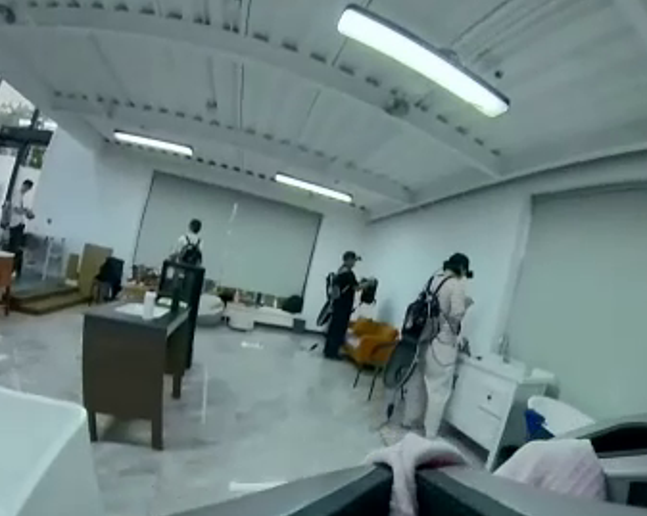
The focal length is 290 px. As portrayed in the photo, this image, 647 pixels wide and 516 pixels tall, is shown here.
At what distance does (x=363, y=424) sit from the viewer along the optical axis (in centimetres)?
220.8

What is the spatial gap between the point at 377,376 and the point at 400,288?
159.2 cm

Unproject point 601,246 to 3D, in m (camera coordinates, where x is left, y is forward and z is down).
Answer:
(-2.268, 1.750, -0.215)

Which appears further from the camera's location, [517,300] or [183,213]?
[183,213]

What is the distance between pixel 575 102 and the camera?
159.6cm

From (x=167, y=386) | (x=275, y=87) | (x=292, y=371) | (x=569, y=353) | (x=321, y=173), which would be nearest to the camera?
(x=569, y=353)

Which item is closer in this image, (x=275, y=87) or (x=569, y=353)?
(x=569, y=353)

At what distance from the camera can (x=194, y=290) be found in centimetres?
276.0

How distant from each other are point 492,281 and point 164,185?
5.544 m

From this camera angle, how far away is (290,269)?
5.714m

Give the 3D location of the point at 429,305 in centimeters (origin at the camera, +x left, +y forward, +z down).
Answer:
(-82.5, 216.4, 36.8)

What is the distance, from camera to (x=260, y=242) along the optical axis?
562.8 cm

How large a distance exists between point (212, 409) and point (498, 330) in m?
2.716

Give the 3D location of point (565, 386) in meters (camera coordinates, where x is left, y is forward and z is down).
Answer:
(-1.942, 1.669, 1.002)

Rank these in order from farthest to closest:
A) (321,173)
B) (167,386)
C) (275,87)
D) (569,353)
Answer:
(321,173) > (275,87) > (167,386) > (569,353)

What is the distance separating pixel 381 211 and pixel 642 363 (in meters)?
4.854

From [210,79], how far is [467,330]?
3.872 m

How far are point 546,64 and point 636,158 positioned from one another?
1.169m

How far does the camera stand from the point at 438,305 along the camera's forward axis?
7.072 feet

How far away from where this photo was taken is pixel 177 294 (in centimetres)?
191.8

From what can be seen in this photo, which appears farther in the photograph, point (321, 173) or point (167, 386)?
point (321, 173)

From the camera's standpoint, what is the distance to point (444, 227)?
12.571 feet

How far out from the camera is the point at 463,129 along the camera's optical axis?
2.566m
